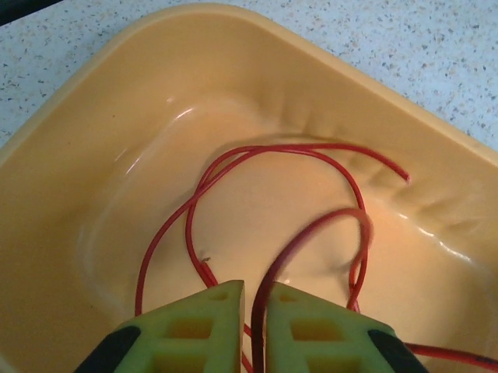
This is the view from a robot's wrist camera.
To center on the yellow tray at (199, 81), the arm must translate left.
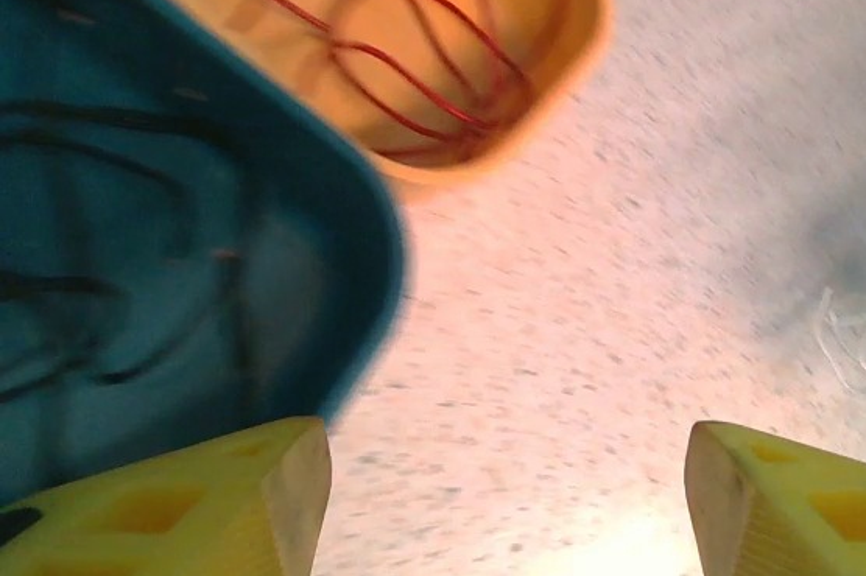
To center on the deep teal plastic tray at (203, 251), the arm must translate left.
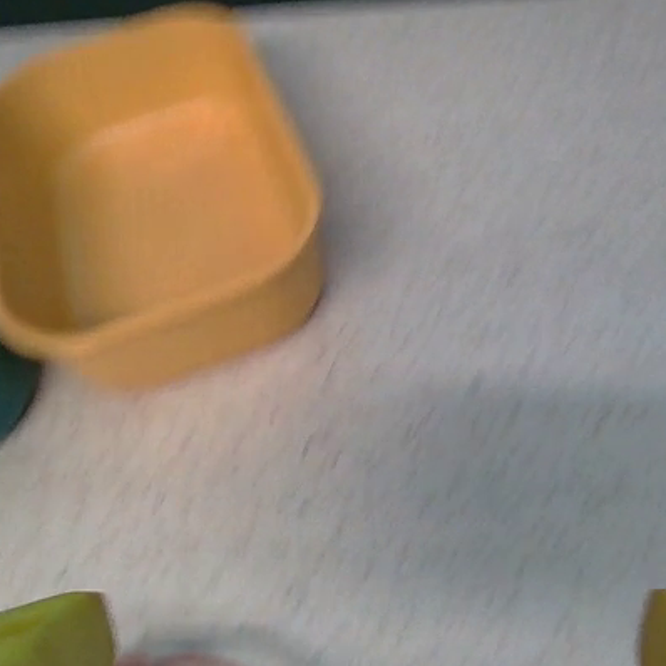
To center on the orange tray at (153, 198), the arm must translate left.
